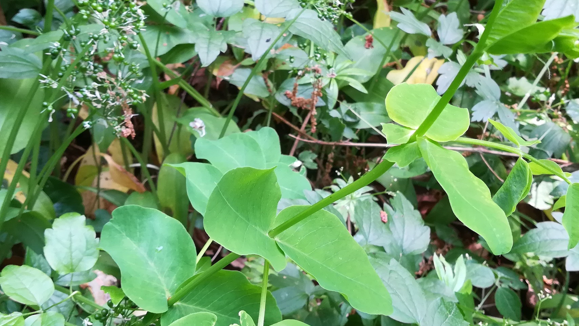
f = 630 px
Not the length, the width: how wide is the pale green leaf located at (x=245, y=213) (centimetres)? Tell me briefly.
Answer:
Around 3.1 centimetres, I'd say.
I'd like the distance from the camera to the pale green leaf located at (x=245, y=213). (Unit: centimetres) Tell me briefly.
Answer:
26.2 centimetres from the camera.
